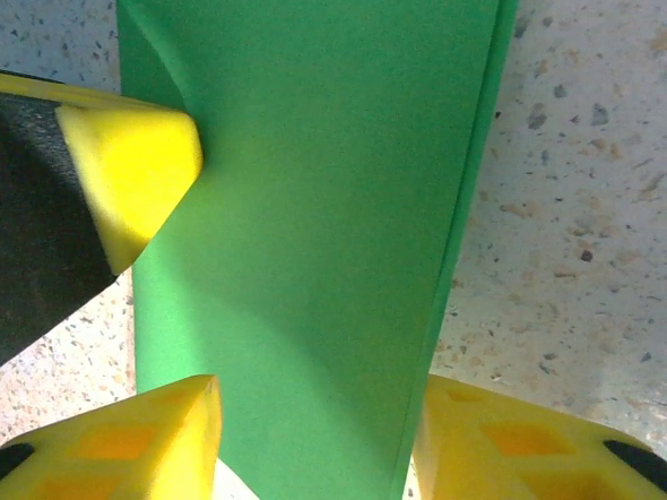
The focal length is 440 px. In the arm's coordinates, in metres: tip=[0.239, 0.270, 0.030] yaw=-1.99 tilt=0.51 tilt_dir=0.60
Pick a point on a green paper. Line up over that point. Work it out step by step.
Green paper: at (336, 80)
Spot straight below the gripper: (342, 363)
Error right in the image ≈ -0.001 m
Error up in the image ≈ 0.065 m
Image right, in the arm's axes = (cos(yaw), sin(yaw)) = (cos(-1.99), sin(-1.99)) = (-0.407, -0.913)
Image up, in the arm's axes = (-sin(yaw), cos(yaw)) = (0.913, -0.407)
Move = error right × image right + error up × image up = -0.001 × (-0.407, -0.913) + 0.065 × (0.913, -0.407) = (0.060, -0.026) m
New position = tip + move = (0.239, 0.270) + (0.060, -0.026) = (0.299, 0.244) m
Distance to move = √(0.060² + (-0.026)²) = 0.065 m
Lined up already (within 0.02 m)? 0.065 ≥ 0.02, so no
